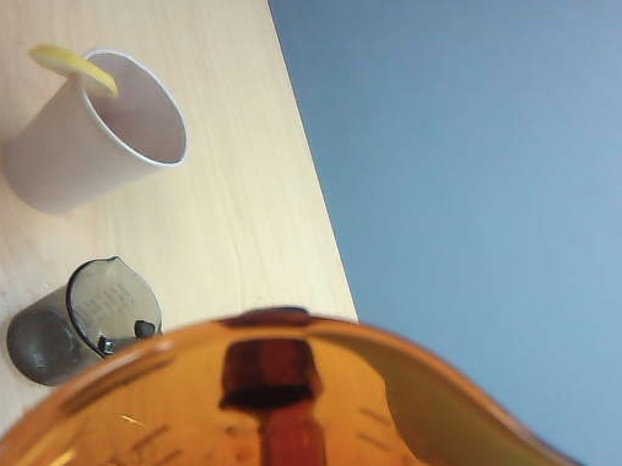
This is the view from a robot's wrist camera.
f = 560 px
### For this image, determine the depth of the cup at 90,144.
308 millimetres

### I'd like the real length of the cup at 90,144, please.
110 millimetres

